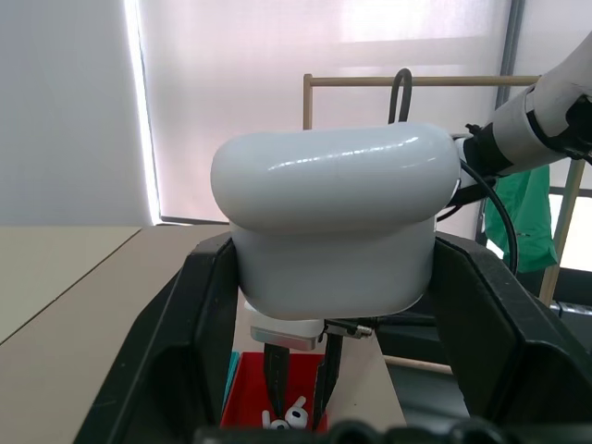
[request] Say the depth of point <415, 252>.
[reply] Depth: 0.086 metres.
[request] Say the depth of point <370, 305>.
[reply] Depth: 0.092 metres.
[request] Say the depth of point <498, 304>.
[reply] Depth: 0.064 metres.
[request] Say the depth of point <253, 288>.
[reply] Depth: 0.093 metres.
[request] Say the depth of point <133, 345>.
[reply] Depth: 0.062 metres.
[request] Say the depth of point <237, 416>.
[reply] Depth: 0.282 metres.
